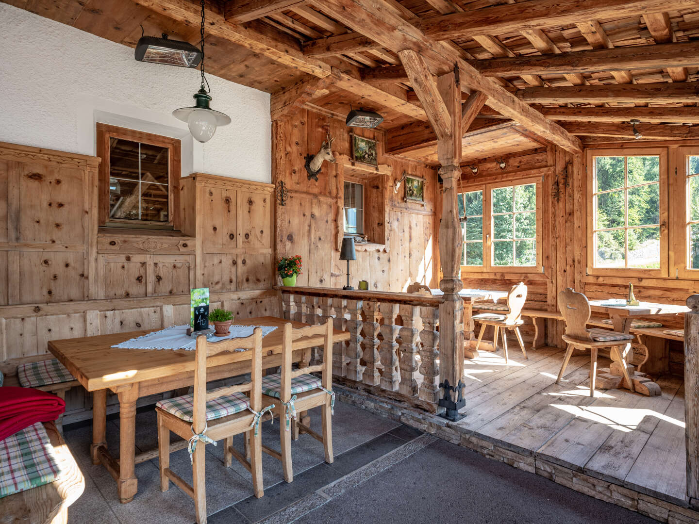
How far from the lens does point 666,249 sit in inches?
185

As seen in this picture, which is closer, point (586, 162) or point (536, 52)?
point (536, 52)

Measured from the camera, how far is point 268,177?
4.50 meters

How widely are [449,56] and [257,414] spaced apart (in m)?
2.93

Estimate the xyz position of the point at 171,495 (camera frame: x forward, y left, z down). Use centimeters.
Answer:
(222, 98, 128)

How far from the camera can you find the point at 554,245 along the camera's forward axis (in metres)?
5.76

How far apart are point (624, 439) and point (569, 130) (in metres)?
3.80

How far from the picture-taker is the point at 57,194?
3.09 metres

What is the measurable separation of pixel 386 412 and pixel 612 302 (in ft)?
9.25

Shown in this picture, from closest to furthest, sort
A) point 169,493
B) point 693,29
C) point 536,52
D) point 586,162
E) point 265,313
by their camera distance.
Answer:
1. point 169,493
2. point 693,29
3. point 536,52
4. point 265,313
5. point 586,162

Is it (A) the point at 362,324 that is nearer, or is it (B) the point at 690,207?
(A) the point at 362,324

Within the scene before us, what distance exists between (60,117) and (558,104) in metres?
4.77

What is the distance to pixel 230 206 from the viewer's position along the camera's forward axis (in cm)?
413

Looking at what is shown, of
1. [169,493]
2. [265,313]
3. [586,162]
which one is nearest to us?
[169,493]

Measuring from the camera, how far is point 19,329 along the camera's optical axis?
9.57 feet

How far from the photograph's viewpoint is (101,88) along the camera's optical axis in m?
3.32

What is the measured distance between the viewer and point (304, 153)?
4.86 meters

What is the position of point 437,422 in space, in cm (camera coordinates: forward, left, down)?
(297, -65, 118)

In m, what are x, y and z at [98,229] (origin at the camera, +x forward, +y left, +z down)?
(3.44, 2.14, -0.28)

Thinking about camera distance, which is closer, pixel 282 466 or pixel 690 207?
pixel 282 466

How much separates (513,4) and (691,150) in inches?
135

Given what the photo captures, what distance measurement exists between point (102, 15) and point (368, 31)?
2.04 metres

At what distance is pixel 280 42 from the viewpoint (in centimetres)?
339
